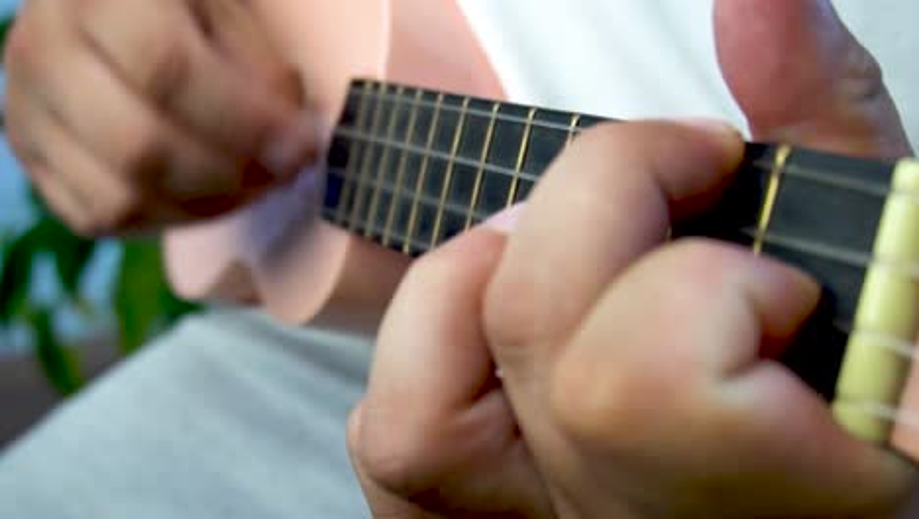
**Judging from the image, how far is the surface at (205, 115) from the surface at (185, 75)?**
About 1.2 centimeters

**Okay, the surface at (30, 59) versus the fretboard at (509, 152): which one's closer to the camera?**
The fretboard at (509, 152)

**Range to the surface at (185, 75)?**
About 49.1 centimeters

**Which is the far one, the surface at (205, 115) or the surface at (908, 372)?**
The surface at (205, 115)

